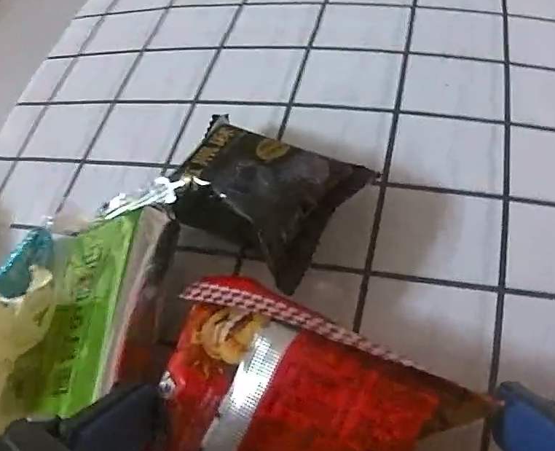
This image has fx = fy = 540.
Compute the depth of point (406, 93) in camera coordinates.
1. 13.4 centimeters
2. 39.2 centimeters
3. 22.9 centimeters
3. 22.9 centimeters
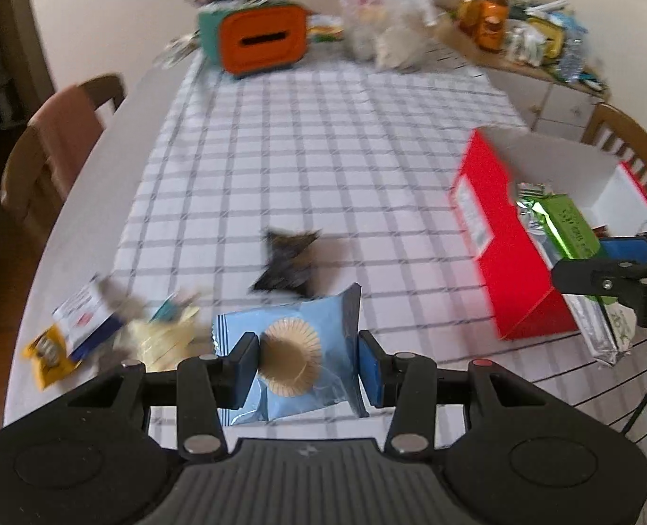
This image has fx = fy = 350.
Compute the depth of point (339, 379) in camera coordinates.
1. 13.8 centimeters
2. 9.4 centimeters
1. 13.8 centimeters
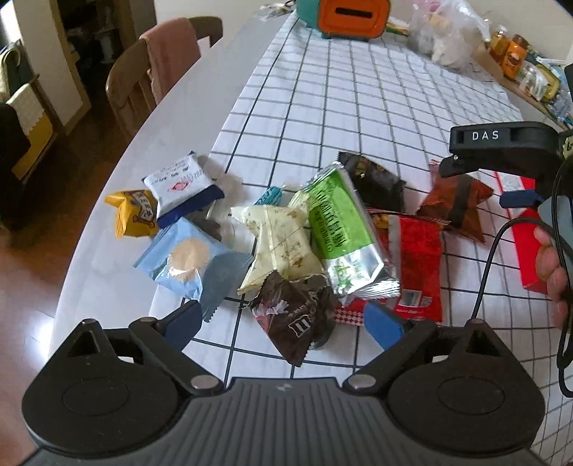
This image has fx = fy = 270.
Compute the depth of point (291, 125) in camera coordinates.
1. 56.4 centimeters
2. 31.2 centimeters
2. 31.2 centimeters
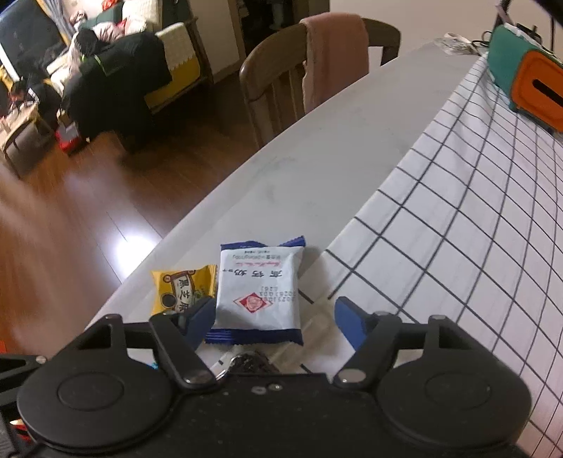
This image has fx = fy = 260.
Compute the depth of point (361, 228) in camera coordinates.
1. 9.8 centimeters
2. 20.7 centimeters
2. 20.7 centimeters
